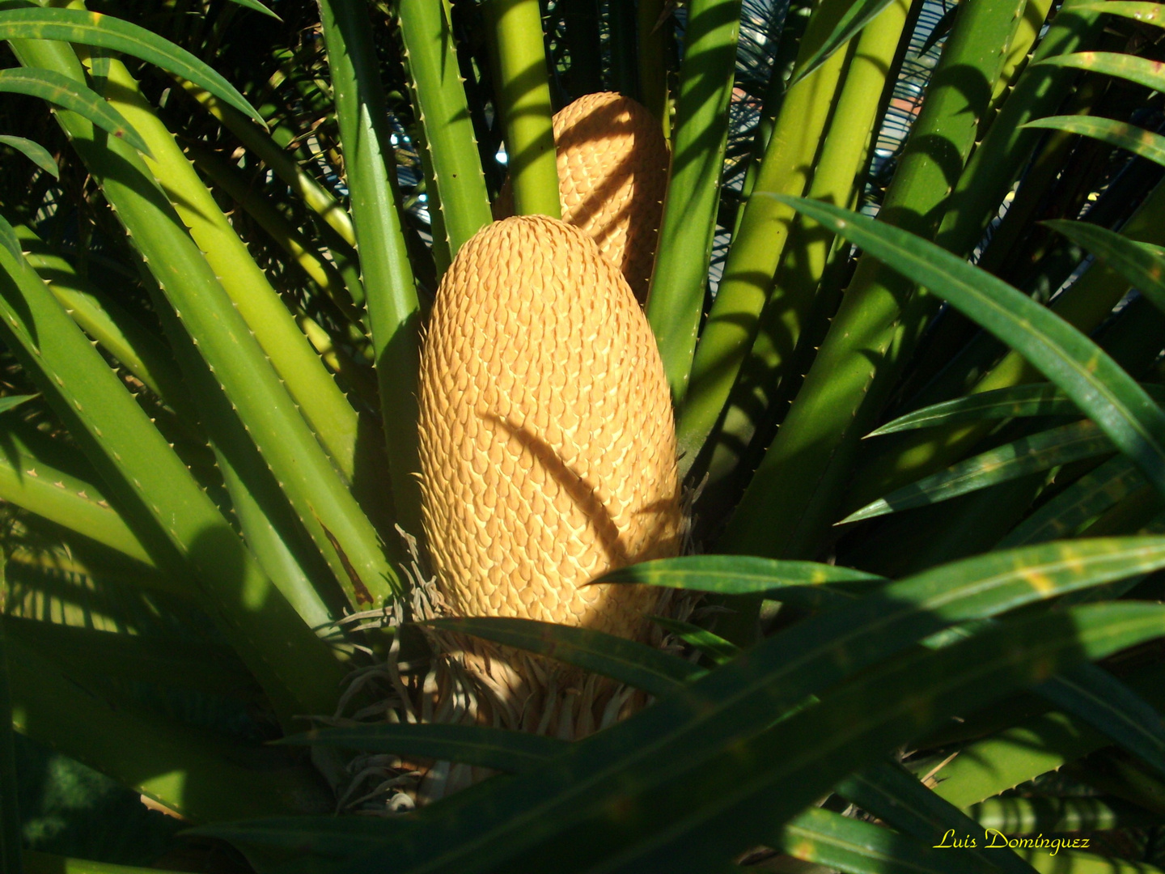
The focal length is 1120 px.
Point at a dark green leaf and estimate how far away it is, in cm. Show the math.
Position in the image: (442, 743)
Endpoints: (285, 738), (561, 749)
Apparent size = sqrt((561 - 285)^2 + (749 - 738)^2) = 276 px
Actual size ≈ 14.3 cm
Depth = focal length * actual size / apparent size = 1120 * 14.3 / 276 = 58.0 cm
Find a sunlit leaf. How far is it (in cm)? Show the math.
Position in the image: (734, 574)
Endpoints: (597, 579), (883, 577)
Apparent size = sqrt((883 - 597)^2 + (579 - 577)^2) = 286 px
Actual size ≈ 14.3 cm
Depth = focal length * actual size / apparent size = 1120 * 14.3 / 286 = 56.0 cm
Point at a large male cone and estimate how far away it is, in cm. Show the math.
Position in the image: (542, 439)
Endpoints: (524, 705), (535, 216)
Apparent size = sqrt((535 - 524)^2 + (705 - 216)^2) = 489 px
Actual size ≈ 34.3 cm
Depth = focal length * actual size / apparent size = 1120 * 34.3 / 489 = 78.6 cm
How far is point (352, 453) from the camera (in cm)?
106.5
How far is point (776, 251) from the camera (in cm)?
92.3
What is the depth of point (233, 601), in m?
0.809
